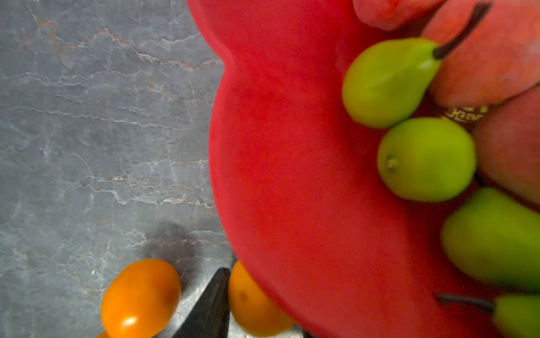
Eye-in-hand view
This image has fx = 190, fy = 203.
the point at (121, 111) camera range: 0.118 meters.
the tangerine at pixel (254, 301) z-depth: 0.075 meters.
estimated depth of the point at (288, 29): 0.082 meters.
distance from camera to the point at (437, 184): 0.067 meters.
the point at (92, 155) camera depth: 0.119 meters.
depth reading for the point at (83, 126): 0.121 meters.
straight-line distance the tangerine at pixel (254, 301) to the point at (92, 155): 0.127 meters.
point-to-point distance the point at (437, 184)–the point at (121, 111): 0.164 meters.
